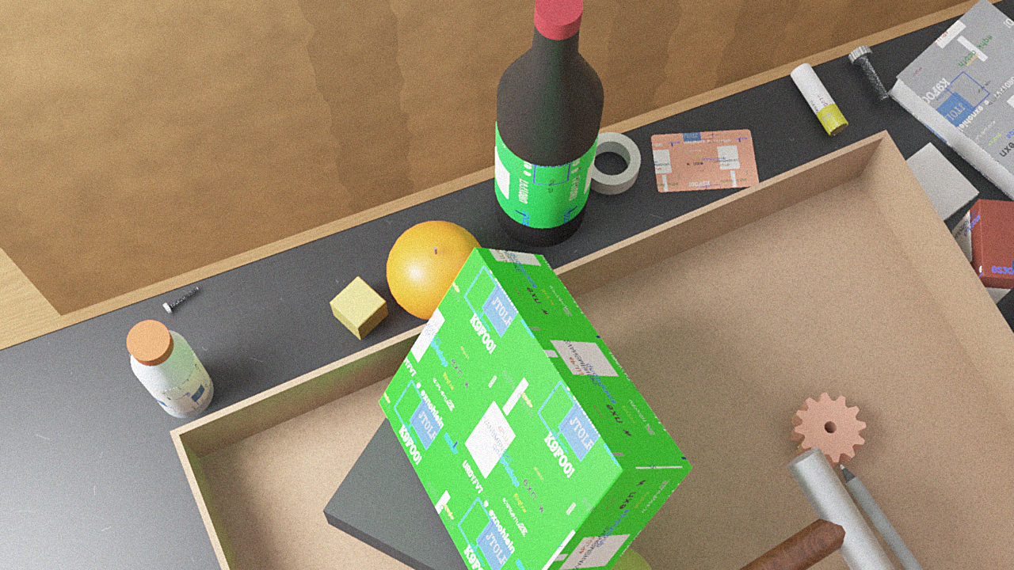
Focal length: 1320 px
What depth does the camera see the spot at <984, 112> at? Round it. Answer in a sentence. I'd estimate 111 cm.
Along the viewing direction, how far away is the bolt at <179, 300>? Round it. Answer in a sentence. Its depth is about 106 cm.
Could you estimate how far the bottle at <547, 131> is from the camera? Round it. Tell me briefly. Around 91 cm.
